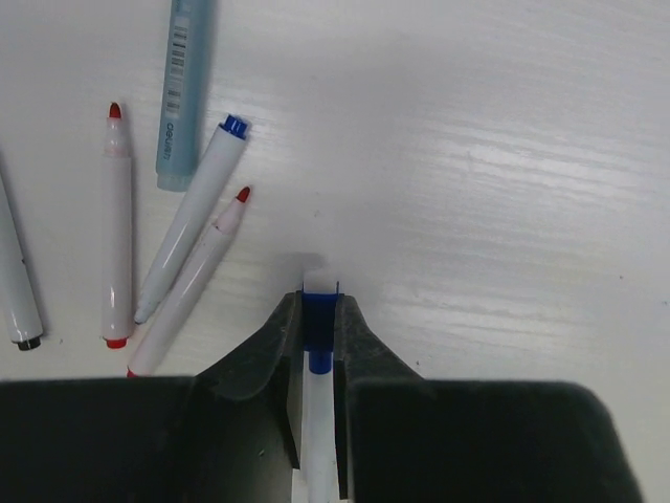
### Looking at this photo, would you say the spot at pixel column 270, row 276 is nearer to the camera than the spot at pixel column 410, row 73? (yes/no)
no

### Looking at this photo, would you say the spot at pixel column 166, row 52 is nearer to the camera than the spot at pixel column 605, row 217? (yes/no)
yes

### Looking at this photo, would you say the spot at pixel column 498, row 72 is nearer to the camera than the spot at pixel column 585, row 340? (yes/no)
yes

